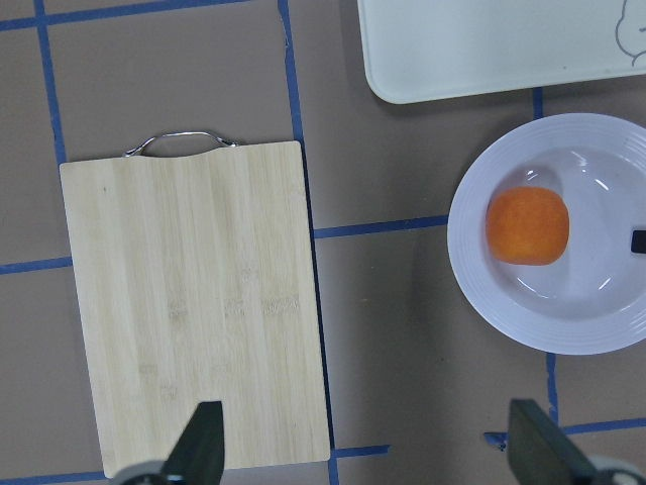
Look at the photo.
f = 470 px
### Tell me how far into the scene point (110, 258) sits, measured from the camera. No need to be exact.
47 centimetres

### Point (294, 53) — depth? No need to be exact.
46 centimetres

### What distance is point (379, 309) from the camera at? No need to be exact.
49 centimetres

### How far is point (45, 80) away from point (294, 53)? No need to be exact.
25 centimetres

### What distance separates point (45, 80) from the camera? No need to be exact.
46 centimetres

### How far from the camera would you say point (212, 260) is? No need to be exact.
47 centimetres

